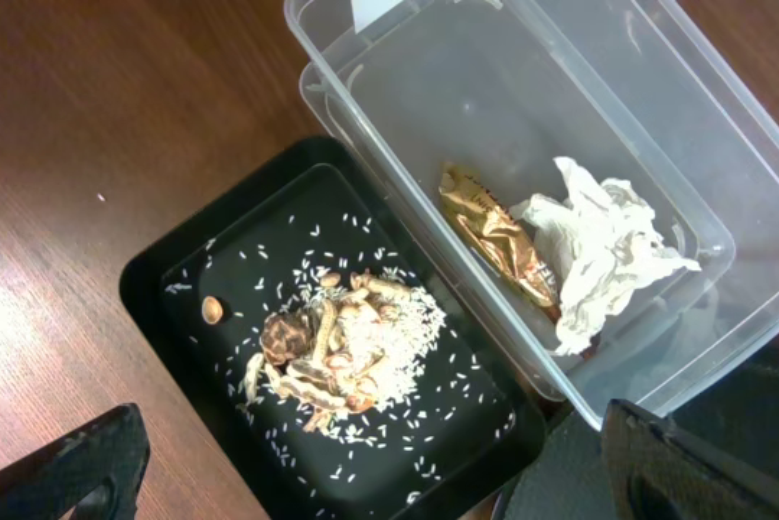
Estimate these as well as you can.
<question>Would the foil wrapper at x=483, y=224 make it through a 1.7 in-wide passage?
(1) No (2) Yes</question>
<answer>2</answer>
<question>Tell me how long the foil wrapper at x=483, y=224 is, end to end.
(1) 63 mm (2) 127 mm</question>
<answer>2</answer>
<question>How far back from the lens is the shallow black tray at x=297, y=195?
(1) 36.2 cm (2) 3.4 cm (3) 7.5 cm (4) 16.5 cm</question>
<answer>1</answer>
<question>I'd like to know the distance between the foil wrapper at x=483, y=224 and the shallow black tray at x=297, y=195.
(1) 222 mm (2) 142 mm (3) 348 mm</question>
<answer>2</answer>
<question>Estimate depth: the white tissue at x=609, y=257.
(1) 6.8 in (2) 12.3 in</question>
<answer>2</answer>
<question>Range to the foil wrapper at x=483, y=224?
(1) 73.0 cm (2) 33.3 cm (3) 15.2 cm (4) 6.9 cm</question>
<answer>2</answer>
